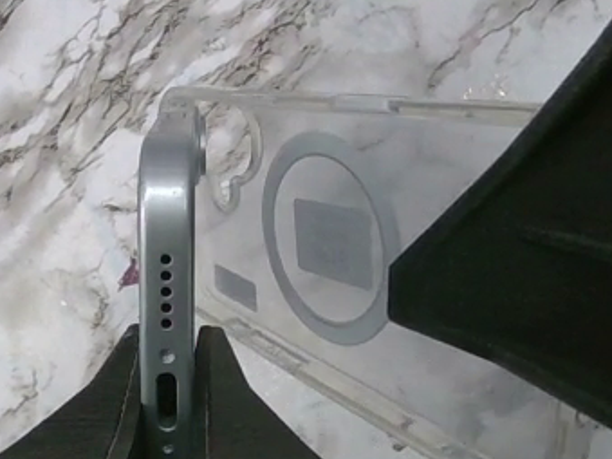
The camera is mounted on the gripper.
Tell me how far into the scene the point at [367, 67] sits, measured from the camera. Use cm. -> About 31 cm.
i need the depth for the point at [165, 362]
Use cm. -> About 10 cm.
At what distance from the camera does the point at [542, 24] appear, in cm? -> About 29 cm.
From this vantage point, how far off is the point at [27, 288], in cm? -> About 34 cm.
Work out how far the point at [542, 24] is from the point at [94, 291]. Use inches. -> About 9 in.
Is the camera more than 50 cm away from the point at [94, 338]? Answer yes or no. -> No.
